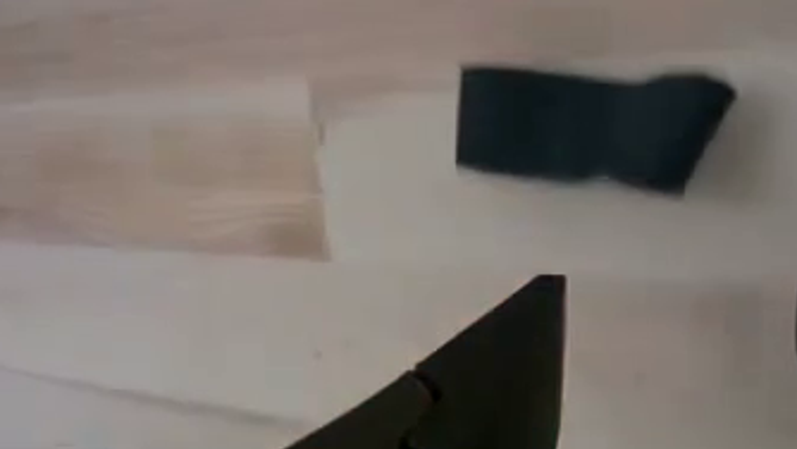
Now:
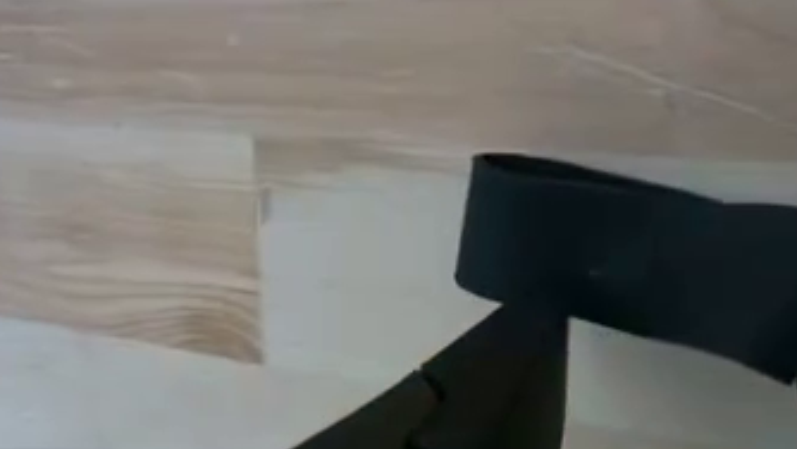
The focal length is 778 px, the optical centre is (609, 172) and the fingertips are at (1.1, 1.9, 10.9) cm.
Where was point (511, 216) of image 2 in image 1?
[495, 108]
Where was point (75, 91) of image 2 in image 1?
[173, 64]
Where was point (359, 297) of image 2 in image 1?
[394, 196]
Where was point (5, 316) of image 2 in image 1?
[135, 248]
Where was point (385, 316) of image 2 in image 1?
[414, 207]
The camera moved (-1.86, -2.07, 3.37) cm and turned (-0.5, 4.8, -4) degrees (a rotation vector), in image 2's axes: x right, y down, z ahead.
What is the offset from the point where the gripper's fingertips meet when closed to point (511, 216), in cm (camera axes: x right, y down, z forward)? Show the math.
In image 1: (495, 108)
Lens distortion: small
Corrected for the turn = (495, 108) rotated by (0.5, -4.8, 4) degrees = (432, 90)
Parallax in y = 90 - 216 = -126 px
Pixels from centre = 90 - 172 = -82 px
Depth = (focal length * move down - pixels from centre * move ahead) / parallax = (778 * (-2.07) - (-82) * 3.37) / (-126) = (-1610.46 - (-276.34)) / (-126) = -1334.12 / (-126) = 10.6 cm
Right of the camera = (x - centre x) * depth / focal length = (511 - 609) * 10.6 / 778 = -1.3 cm
Down from the camera = (y - centre y) * depth / focal length = (216 - 172) * 10.6 / 778 = 0.6 cm
From the fingertips = (right, down, depth) - fingertips = (-1.3, 0.6, 10.6) - (1.1, 1.9, 10.9) = (-2.4, -1.3, -0.3) cm
Between the fingers? maybe
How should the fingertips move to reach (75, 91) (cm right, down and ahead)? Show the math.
In image 1: (173, 64)
Lens distortion: small
Corrected for the turn = (173, 64) rotated by (0.5, -4.8, 4) degrees = (92, 17)
Parallax in y = 17 - 91 = -74 px
Pixels from centre = 17 - 172 = -155 px
Depth = (focal length * move down - pixels from centre * move ahead) / parallax = (778 * (-2.07) - (-155) * 3.37) / (-74) = (-1610.46 - (-522.35)) / (-74) = -1088.11 / (-74) = 14.7 cm
Right of the camera = (x - centre x) * depth / focal length = (75 - 609) * 14.7 / 778 = -10.1 cm
Down from the camera = (y - centre y) * depth / focal length = (91 - 172) * 14.7 / 778 = -1.5 cm
From the fingertips = (right, down, depth) - fingertips = (-10.1, -1.5, 14.7) - (1.1, 1.9, 10.9) = (-11.2, -3.4, 3.8) cm
Between the fingers? no
